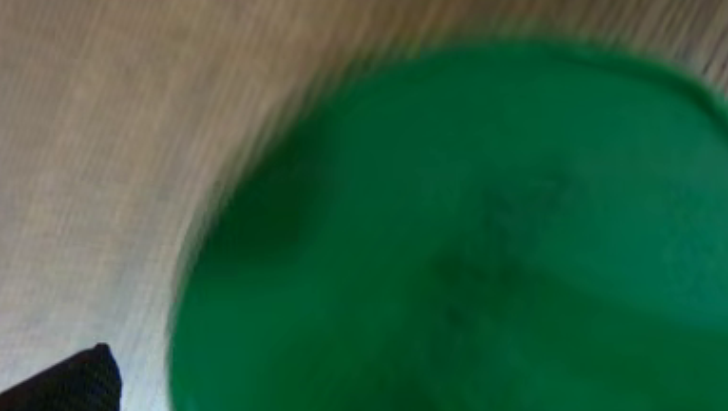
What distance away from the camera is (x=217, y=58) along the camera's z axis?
0.486ft

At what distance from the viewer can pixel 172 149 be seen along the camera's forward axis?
0.153 m

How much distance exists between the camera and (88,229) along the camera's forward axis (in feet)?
0.520

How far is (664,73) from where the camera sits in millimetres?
132

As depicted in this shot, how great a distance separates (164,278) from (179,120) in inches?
1.53

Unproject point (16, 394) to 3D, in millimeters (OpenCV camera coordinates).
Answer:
(-42, 23, 80)

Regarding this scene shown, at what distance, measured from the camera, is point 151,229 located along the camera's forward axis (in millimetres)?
156

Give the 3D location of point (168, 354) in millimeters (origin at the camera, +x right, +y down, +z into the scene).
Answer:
(-48, 36, 159)

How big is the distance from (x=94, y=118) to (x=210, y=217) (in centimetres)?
3.8

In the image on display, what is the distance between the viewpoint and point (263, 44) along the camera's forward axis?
0.479 feet

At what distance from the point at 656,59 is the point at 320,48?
7.7 cm

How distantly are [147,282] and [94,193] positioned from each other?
0.026 metres

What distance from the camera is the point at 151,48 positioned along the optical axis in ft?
0.494

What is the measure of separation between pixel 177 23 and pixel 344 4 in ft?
0.134

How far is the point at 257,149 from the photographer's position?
149mm

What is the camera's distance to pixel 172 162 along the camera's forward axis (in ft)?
0.502

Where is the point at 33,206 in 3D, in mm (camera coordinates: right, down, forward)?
(-82, 0, 160)

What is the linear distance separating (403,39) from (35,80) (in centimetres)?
9.2
